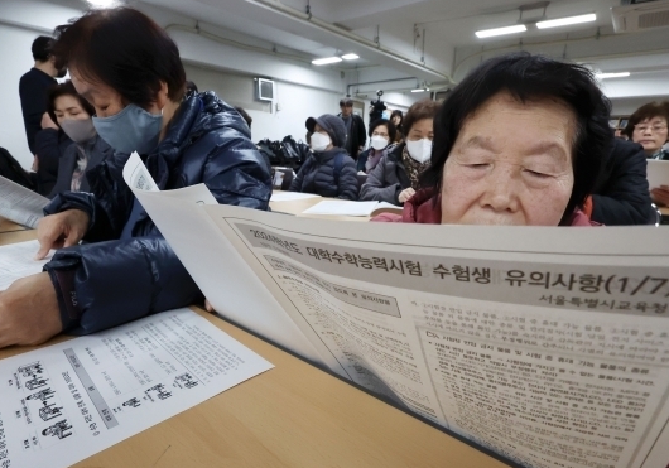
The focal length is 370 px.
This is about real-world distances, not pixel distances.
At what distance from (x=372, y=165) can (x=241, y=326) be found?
2497 mm

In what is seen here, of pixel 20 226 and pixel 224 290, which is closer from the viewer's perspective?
pixel 224 290

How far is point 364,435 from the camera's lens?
324 mm

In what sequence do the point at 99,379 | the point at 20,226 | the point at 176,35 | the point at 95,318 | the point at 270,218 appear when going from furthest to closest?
1. the point at 176,35
2. the point at 20,226
3. the point at 95,318
4. the point at 99,379
5. the point at 270,218

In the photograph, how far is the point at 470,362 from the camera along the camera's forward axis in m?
0.26

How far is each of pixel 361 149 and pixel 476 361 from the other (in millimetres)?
7042

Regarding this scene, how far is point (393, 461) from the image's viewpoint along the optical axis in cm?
30

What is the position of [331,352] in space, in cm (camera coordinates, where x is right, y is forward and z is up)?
(0, 40, -13)

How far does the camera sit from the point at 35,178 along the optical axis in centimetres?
211

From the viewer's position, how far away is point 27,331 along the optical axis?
0.44 m

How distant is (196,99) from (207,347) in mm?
679

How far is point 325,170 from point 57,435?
2600 mm

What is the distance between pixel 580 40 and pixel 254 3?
20.3ft

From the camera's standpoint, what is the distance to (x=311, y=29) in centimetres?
463

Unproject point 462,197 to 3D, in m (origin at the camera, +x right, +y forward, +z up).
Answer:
(0.19, 0.57, 0.05)

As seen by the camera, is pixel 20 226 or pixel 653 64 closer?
pixel 20 226

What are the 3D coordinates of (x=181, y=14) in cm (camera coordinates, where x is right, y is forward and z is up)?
(-240, 574, 342)

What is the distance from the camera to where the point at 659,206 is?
2240 millimetres

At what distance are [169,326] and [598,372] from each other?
19.5 inches

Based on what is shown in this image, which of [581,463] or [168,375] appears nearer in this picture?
[581,463]

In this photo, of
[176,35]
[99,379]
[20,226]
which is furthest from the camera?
[176,35]

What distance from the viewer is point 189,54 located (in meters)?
5.91

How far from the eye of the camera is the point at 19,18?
4.21 m
